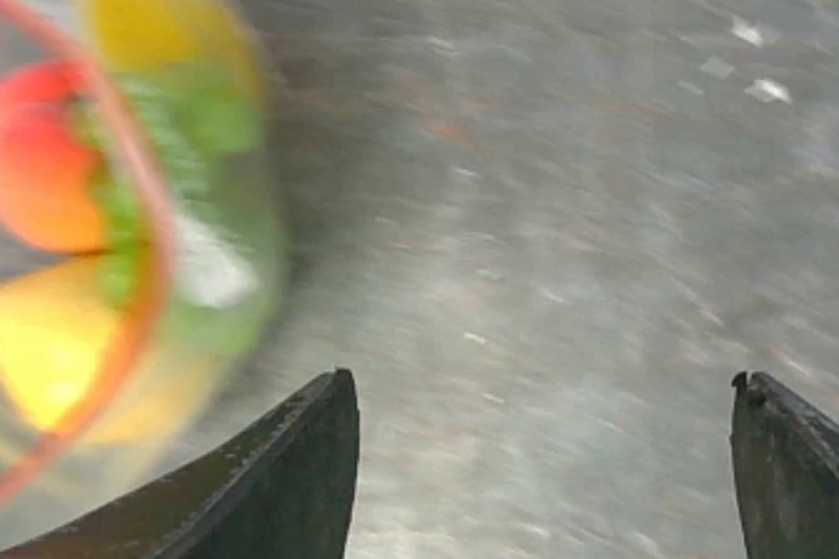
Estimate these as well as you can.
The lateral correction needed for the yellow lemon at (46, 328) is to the left.
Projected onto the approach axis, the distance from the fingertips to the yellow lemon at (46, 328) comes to 5.2 inches.
